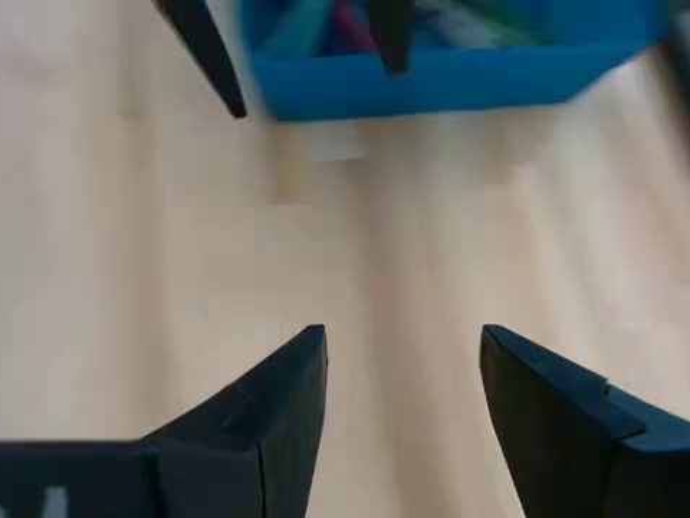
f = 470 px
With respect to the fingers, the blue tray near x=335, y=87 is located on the left.
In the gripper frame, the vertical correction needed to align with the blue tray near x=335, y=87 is 2 inches up.
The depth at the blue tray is 11 inches.
